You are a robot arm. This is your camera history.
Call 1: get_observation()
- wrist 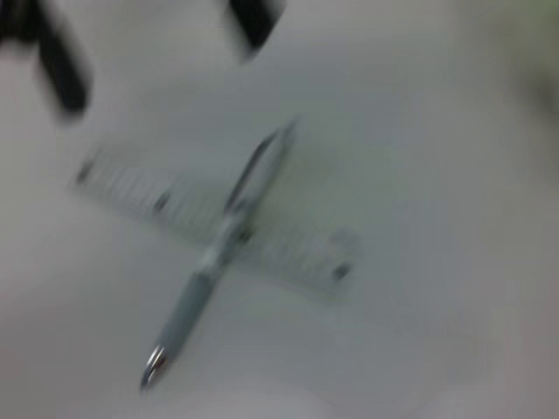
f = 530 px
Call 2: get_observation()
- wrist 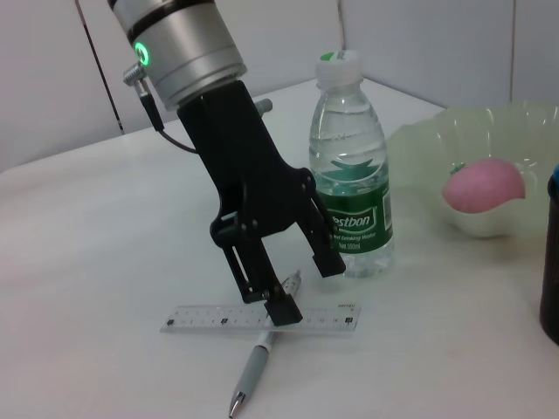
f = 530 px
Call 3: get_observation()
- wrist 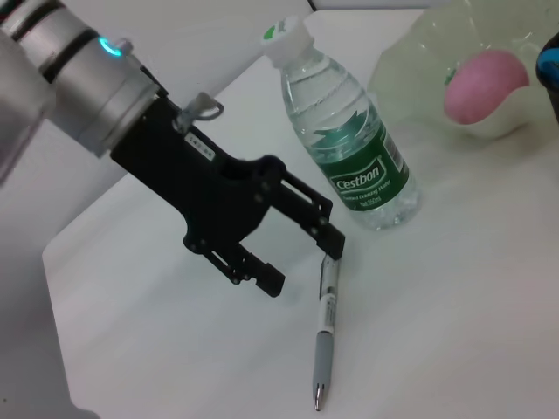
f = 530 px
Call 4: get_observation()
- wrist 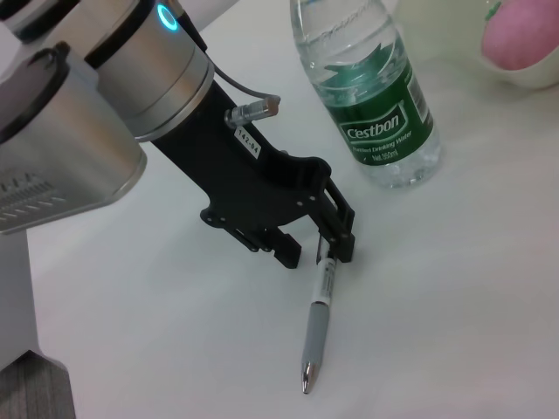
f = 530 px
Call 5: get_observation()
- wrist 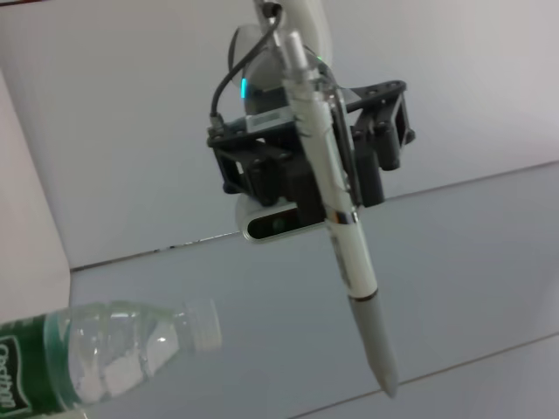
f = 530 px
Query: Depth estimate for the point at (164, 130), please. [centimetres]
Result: 83.1 cm
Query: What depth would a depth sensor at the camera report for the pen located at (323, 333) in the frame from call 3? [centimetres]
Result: 38.0 cm
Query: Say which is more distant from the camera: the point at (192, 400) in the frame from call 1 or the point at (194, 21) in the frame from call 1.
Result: The point at (194, 21) in the frame from call 1
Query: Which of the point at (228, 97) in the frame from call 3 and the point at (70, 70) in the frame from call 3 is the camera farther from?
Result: The point at (228, 97) in the frame from call 3
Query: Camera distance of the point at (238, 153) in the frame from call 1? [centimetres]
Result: 28.9 cm
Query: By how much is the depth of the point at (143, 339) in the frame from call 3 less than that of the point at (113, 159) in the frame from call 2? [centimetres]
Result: 26.3 cm
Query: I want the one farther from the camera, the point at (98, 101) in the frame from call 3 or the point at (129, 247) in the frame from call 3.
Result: The point at (129, 247) in the frame from call 3
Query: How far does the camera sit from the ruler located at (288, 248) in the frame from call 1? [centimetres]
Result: 26.6 cm
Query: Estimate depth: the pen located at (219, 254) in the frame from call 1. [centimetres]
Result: 25.8 cm
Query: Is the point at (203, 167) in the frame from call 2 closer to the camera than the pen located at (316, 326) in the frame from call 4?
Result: No
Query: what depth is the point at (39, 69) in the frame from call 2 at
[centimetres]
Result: 80.3 cm
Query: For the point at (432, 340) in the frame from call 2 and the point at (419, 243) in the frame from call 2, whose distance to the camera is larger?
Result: The point at (419, 243) in the frame from call 2
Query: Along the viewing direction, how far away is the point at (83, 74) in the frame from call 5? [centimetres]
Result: 76.8 cm
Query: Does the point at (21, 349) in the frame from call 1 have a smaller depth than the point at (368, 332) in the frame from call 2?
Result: Yes
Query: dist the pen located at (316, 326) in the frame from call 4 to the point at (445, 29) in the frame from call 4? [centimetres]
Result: 26.3 cm
